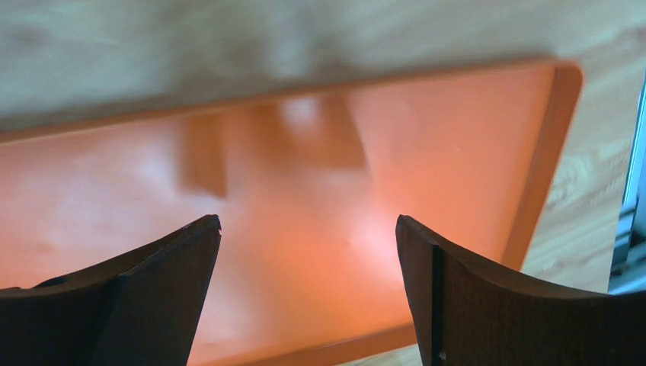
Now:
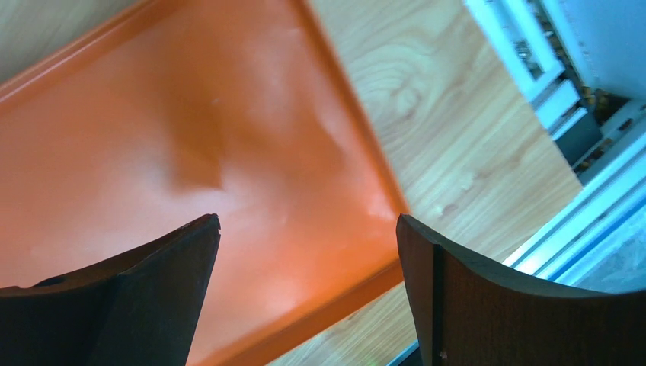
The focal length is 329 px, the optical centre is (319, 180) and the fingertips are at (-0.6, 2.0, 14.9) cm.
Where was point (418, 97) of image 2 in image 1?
[564, 195]
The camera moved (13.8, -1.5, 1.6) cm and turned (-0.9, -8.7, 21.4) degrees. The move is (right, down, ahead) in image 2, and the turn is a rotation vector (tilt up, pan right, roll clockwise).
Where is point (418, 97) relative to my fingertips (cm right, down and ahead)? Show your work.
In image 1: (564, 195)
Lens distortion: small
Corrected for the turn = (564, 195) rotated by (0.9, 8.7, -21.4) degrees = (637, 78)
Shift in x = 637 - 418 = 219 px
Pixels from centre = 637 - 319 = 318 px
Depth = (focal length * move right - pixels from centre * move ahead) / shift = (329 * 13.8 - 318 * 1.6) / 219 = (4540.2 - 508.8) / 219 = 4031.4 / 219 = 18.4 cm
Right of the camera = (x - centre x) * depth / focal length = (418 - 319) * 18.4 / 329 = 5.5 cm
Down from the camera = (y - centre y) * depth / focal length = (97 - 180) * 18.4 / 329 = -4.6 cm
Offset = (right, down, depth) - fingertips = (5.5, -4.6, 18.4) - (-0.6, 2.0, 14.9) = (6.1, -6.6, 3.5) cm
If I closed now, would that point be between the fingertips? no
